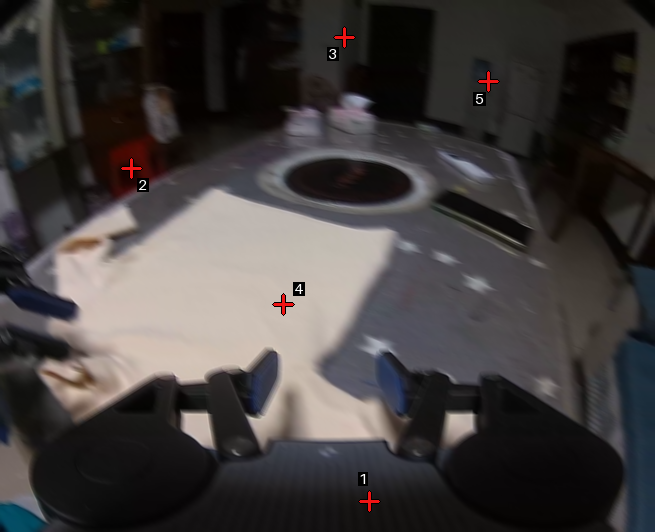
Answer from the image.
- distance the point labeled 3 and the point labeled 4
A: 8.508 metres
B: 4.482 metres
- B
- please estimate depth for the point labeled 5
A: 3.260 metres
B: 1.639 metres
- A
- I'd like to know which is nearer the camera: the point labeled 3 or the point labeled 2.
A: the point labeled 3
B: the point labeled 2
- B
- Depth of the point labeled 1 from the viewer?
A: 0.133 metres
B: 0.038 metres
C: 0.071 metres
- B
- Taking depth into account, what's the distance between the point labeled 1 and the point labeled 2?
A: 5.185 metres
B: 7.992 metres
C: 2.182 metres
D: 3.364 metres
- C
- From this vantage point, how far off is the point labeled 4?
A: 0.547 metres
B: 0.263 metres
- B
